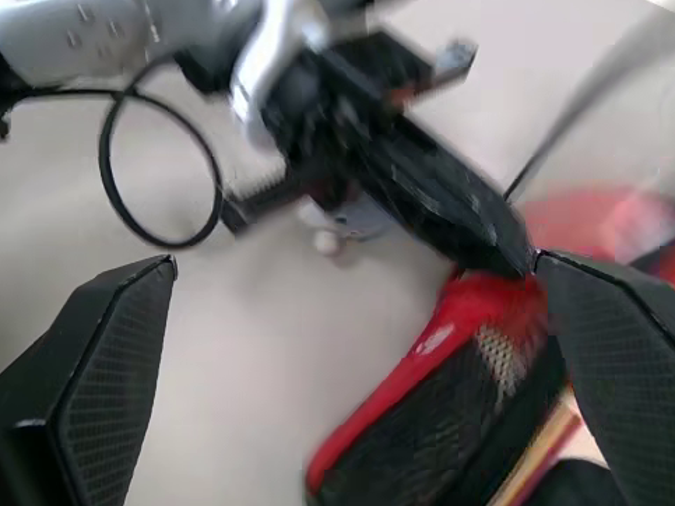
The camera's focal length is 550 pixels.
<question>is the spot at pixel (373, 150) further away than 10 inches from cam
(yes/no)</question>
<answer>No</answer>
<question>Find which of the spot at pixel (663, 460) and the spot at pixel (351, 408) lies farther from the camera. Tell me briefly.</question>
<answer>The spot at pixel (351, 408) sits farther back.</answer>
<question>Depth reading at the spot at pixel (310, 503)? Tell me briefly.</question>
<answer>9.3 inches, roughly.</answer>
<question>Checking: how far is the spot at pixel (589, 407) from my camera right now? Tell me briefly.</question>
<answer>Approximately 3.7 inches.</answer>
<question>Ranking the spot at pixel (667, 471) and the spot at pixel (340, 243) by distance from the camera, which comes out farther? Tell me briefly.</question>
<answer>The spot at pixel (340, 243) sits farther back.</answer>
